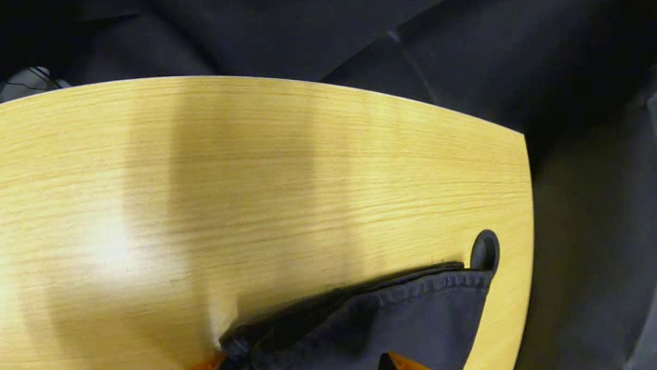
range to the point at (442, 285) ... 0.183 m
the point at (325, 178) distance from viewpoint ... 0.164 m
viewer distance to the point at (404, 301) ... 0.165 m
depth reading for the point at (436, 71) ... 0.451 m
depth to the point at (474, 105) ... 0.418 m
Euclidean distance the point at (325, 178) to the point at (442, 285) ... 0.115 m
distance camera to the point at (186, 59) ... 0.664 m
